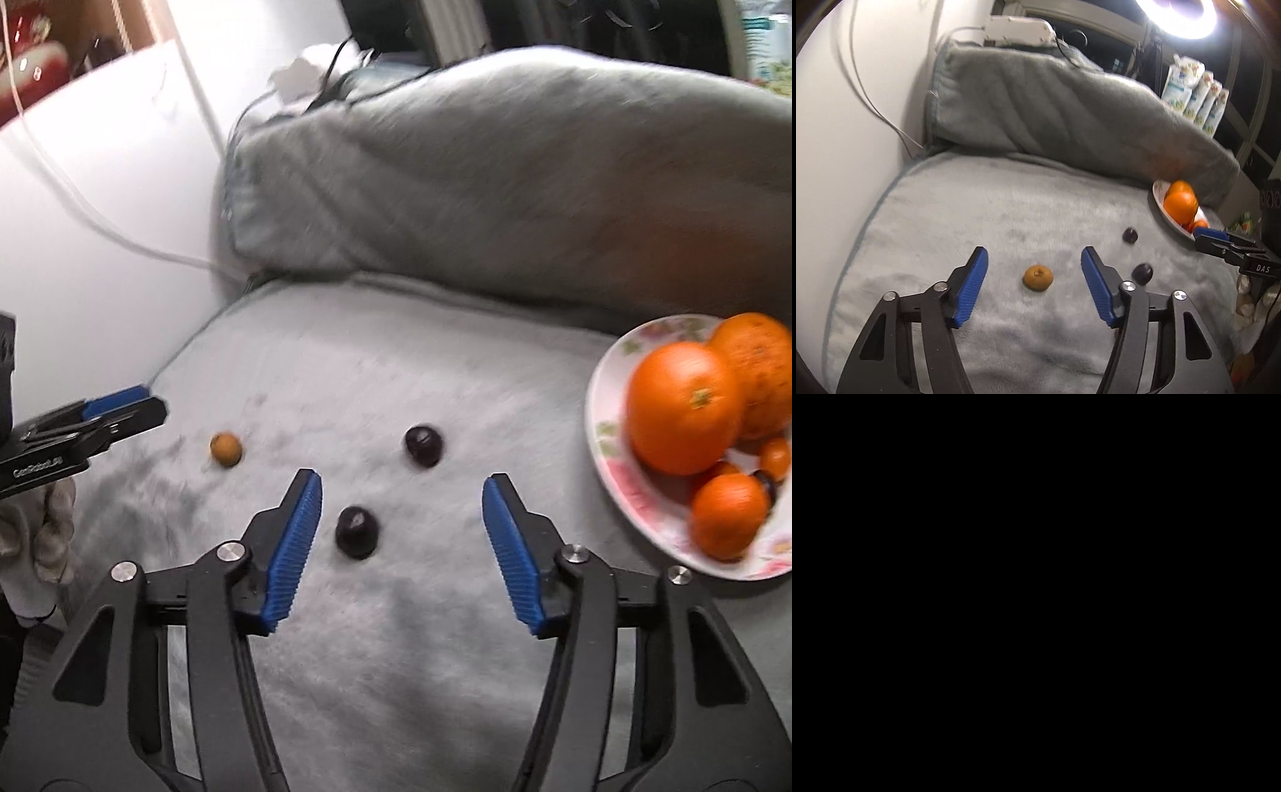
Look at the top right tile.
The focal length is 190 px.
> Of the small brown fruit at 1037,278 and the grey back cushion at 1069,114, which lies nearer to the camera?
The small brown fruit
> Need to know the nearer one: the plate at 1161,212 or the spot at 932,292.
The spot at 932,292
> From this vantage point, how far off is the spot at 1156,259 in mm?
Around 226 millimetres
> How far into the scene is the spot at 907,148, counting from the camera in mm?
Around 254 millimetres
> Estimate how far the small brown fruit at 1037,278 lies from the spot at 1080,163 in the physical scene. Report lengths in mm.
Around 241 millimetres
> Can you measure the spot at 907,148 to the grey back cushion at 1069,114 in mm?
Around 275 millimetres
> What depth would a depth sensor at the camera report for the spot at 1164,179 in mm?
Around 350 millimetres
